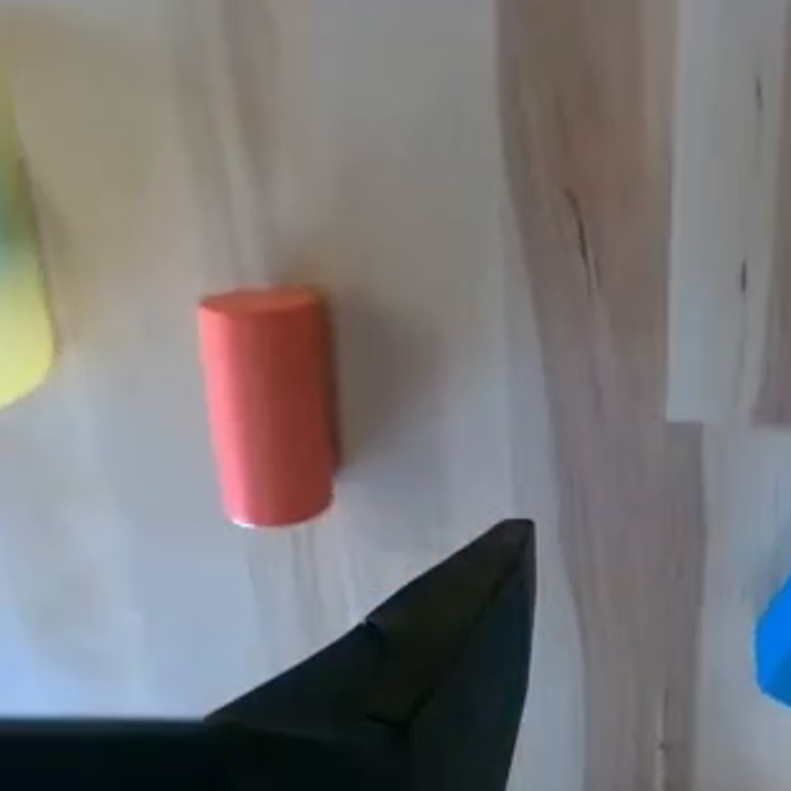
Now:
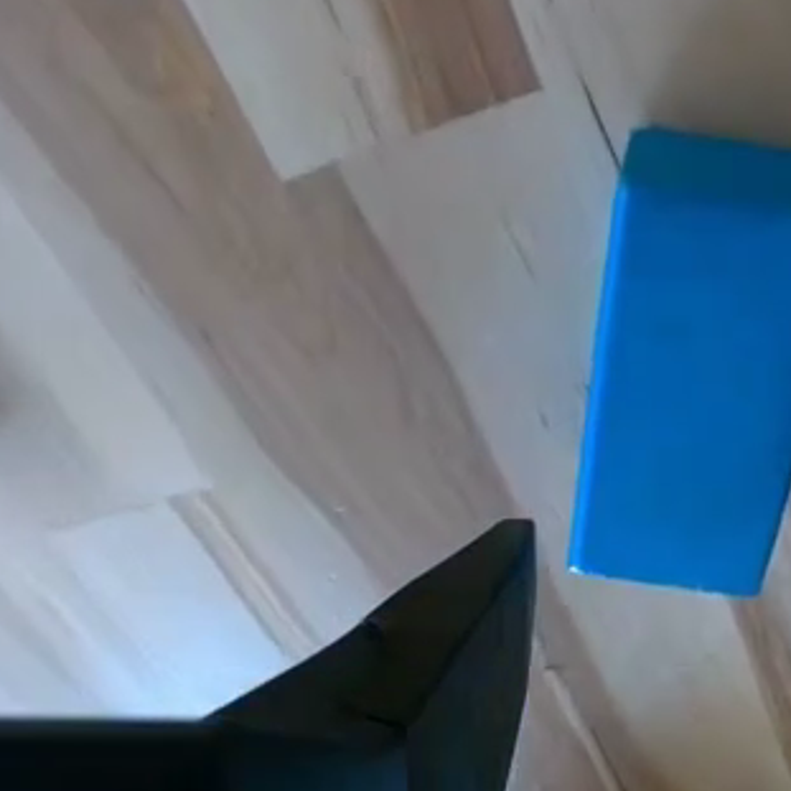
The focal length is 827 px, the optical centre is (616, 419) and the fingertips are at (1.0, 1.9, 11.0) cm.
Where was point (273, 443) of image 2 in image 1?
[572, 561]
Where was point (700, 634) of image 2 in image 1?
[770, 744]
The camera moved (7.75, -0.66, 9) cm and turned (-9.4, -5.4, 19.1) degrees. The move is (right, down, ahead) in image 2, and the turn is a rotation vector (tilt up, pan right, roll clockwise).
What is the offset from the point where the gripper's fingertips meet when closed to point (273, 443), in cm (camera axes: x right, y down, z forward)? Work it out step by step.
Match in image 1: (572, 561)
Lens distortion: small
Without the rotation = (572, 561) rotated by (9.4, 5.4, -19.1) degrees = (675, 420)
Shift in x = 675 - 273 = 402 px
Pixels from centre = 675 - 616 = 59 px
Depth = (focal length · move right - pixels from centre · move ahead) / shift = (827 · 7.75 - 59 · 9) / 402 = (6409.25 - 531) / 402 = 5878.25 / 402 = 14.6 cm
Right of the camera = (x - centre x) · depth / focal length = (273 - 616) · 14.6 / 827 = -6.1 cm
Down from the camera = (y - centre y) · depth / focal length = (443 - 419) · 14.6 / 827 = 0.4 cm
From the fingertips = (right, down, depth) - fingertips = (-6.1, 0.4, 14.6) - (1.0, 1.9, 11.0) = (-7.1, -1.5, 3.6) cm
If I closed now, would that point be between the fingertips? no
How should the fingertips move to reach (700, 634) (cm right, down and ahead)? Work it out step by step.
Match in image 1: (770, 744)
Lens distortion: small
Without the rotation = (770, 744) rotated by (9.4, 5.4, -19.1) degrees = (918, 526)
Shift in x = 918 - 700 = 218 px
Pixels from centre = 918 - 616 = 302 px
Depth = (focal length · move right - pixels from centre · move ahead) / shift = (827 · 7.75 - 302 · 9) / 218 = (6409.25 - 2718) / 218 = 3691.25 / 218 = 16.9 cm
Right of the camera = (x - centre x) · depth / focal length = (700 - 616) · 16.9 / 827 = 1.7 cm
Down from the camera = (y - centre y) · depth / focal length = (634 - 419) · 16.9 / 827 = 4.4 cm
From the fingertips = (right, down, depth) - fingertips = (1.7, 4.4, 16.9) - (1.0, 1.9, 11.0) = (0.7, 2.5, 5.9) cm
If I closed now, would that point be between the fingertips? no
